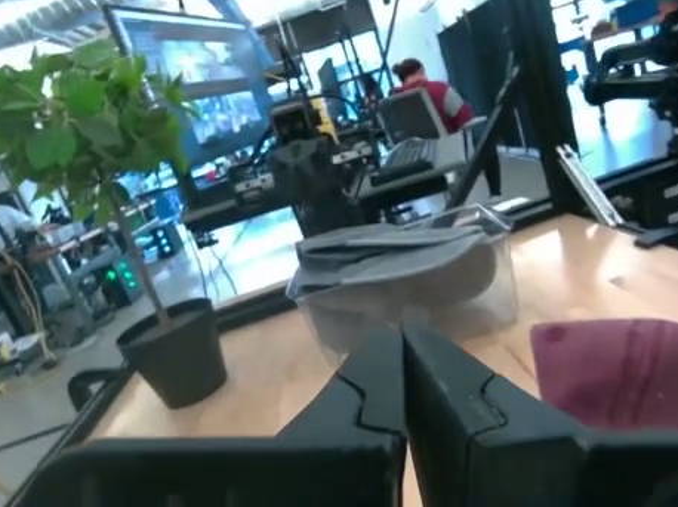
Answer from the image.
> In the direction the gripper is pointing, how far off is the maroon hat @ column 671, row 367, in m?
Roughly 0.067m
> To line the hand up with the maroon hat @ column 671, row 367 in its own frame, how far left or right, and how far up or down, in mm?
Right by 119mm, down by 56mm
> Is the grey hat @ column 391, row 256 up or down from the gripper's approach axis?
Down
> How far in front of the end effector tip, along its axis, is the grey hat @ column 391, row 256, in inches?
Roughly 14.0in
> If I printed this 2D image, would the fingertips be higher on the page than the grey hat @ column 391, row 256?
No
